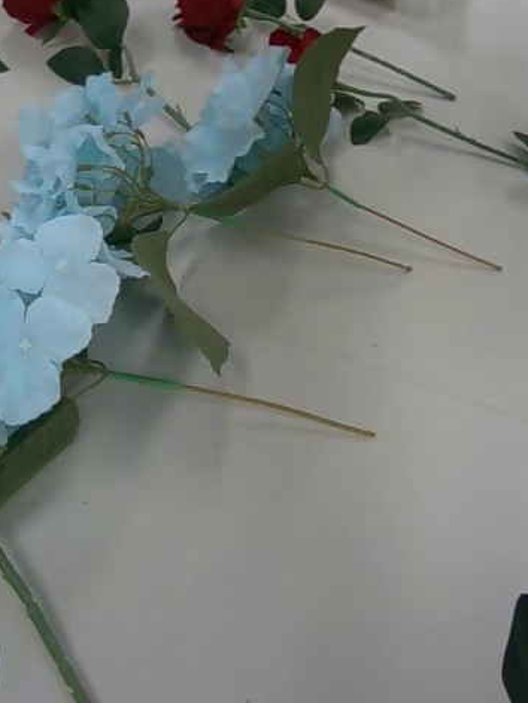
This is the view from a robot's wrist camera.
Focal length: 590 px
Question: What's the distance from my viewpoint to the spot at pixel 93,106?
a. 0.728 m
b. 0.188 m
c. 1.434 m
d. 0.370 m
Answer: d.

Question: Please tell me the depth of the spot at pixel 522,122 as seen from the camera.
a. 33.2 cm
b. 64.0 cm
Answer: b.

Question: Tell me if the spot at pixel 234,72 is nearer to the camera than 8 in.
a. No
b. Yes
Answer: a.

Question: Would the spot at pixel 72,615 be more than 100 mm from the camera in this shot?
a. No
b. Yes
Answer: b.

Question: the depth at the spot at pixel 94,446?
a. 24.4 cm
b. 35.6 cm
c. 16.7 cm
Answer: b.

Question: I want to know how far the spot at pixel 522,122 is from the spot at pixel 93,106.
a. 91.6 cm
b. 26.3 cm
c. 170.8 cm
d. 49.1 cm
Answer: d.

